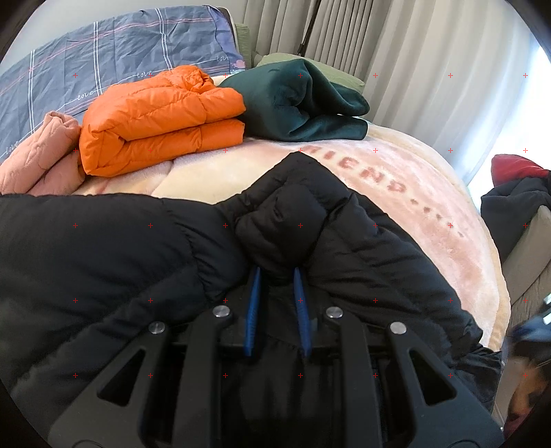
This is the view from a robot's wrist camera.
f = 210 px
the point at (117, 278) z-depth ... 72 millimetres
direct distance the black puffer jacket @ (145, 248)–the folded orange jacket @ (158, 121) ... 173 millimetres
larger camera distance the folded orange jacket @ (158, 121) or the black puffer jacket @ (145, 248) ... the folded orange jacket
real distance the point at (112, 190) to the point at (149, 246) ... 162 millimetres
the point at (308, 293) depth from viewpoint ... 94 millimetres
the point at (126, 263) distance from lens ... 75 millimetres
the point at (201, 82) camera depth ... 240 millimetres
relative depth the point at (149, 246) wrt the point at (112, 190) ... -97 millimetres
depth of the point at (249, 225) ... 109 millimetres
